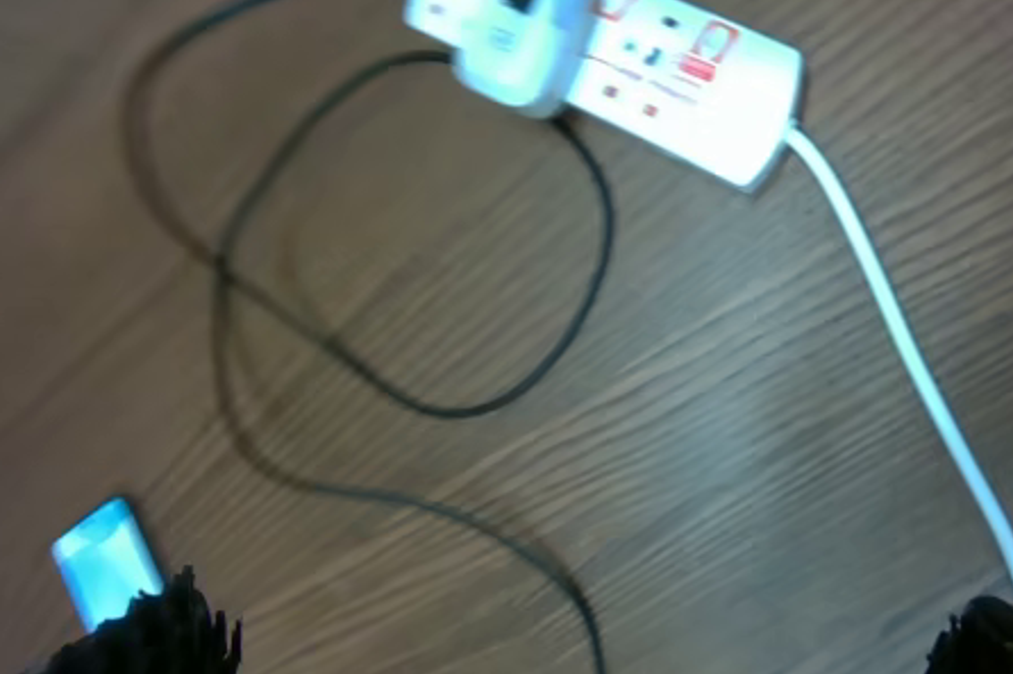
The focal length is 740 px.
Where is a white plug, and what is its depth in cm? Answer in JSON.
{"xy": [523, 46], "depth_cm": 32.7}
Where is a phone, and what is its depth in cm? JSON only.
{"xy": [103, 559], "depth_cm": 48.4}
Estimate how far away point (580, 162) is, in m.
0.38
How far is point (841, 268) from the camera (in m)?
0.34
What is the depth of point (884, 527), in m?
0.34
